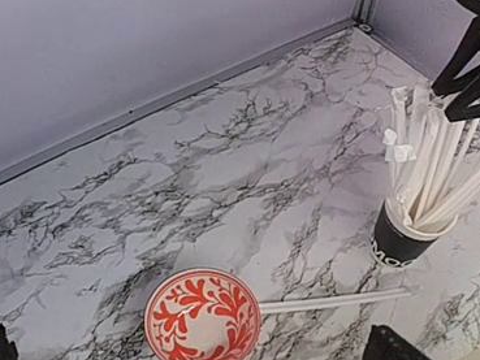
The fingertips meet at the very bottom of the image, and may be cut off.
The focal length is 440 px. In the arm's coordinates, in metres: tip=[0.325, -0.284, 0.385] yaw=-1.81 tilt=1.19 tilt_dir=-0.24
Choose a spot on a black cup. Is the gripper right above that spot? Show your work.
Black cup: at (394, 248)
Where the gripper would land: below the image
Error right in the image ≈ 0.227 m
Error up in the image ≈ 0.183 m
Image right, in the arm's axes = (cos(yaw), sin(yaw)) = (cos(-1.81), sin(-1.81)) = (-0.237, -0.972)
Image up, in the arm's axes = (-sin(yaw), cos(yaw)) = (0.972, -0.237)
Move = error right × image right + error up × image up = 0.227 × (-0.237, -0.972) + 0.183 × (0.972, -0.237) = (0.124, -0.264) m
Goal = tip + move = (0.325, -0.284) + (0.124, -0.264) = (0.449, -0.548) m
Length of the move = √(0.124² + (-0.264)²) = 0.292 m
Lined up (within 0.02 m)? 0.292 ≥ 0.02, so no
